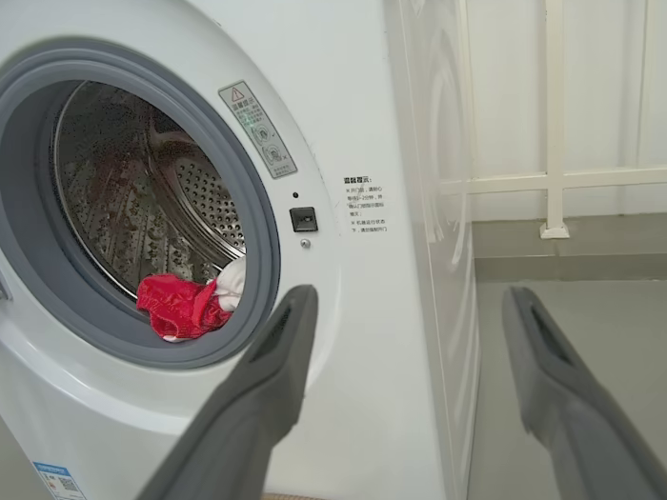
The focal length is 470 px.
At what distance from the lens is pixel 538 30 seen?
99.5 cm

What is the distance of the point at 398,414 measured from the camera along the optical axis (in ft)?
1.433

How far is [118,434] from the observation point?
58.7 centimetres

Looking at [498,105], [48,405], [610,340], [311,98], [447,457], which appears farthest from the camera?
[498,105]

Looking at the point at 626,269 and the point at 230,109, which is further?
the point at 626,269

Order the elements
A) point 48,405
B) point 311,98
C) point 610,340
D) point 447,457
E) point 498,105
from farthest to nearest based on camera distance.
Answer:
1. point 498,105
2. point 610,340
3. point 48,405
4. point 447,457
5. point 311,98

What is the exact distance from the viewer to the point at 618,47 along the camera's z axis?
3.168ft

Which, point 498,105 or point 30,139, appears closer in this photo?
point 30,139

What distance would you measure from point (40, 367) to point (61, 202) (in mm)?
198

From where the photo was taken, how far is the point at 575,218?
1.208 meters

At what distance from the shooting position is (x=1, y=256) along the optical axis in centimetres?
55.0

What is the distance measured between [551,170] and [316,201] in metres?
0.888

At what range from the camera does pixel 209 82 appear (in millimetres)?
376

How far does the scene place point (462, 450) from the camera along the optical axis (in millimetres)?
586

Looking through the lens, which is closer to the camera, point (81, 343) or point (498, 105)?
point (81, 343)

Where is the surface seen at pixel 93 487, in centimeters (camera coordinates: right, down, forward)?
(-31.6, 31.4, 65.9)

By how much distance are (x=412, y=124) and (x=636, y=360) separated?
28.34 inches

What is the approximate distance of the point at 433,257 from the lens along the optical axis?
1.357ft

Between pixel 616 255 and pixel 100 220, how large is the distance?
104.1 centimetres

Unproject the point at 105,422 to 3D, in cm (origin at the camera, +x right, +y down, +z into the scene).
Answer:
(-26.7, 20.3, 58.4)

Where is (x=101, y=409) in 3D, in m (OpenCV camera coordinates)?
(-0.271, 0.187, 0.583)

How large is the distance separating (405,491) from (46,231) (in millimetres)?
492

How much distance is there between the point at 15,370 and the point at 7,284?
0.368 feet
